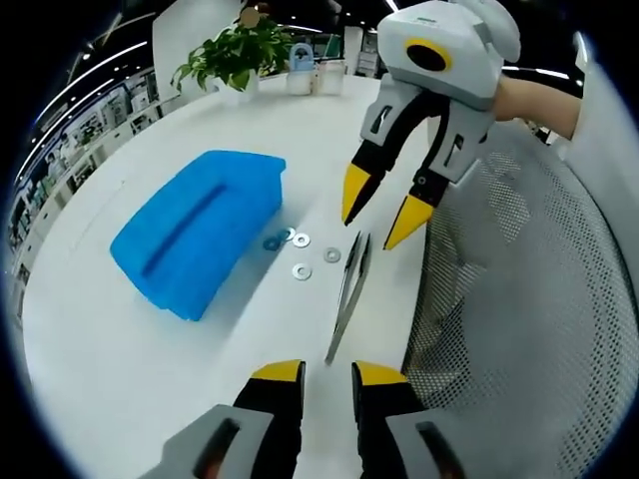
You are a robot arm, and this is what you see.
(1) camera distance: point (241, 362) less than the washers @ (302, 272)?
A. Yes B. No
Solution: A
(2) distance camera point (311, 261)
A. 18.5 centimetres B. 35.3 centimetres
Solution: A
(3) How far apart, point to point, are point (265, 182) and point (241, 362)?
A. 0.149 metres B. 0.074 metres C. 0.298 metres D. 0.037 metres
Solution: A
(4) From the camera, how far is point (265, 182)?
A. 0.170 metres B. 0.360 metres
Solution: A
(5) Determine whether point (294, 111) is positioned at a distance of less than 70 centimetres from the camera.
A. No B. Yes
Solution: B
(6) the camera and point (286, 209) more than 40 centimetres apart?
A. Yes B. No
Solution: B
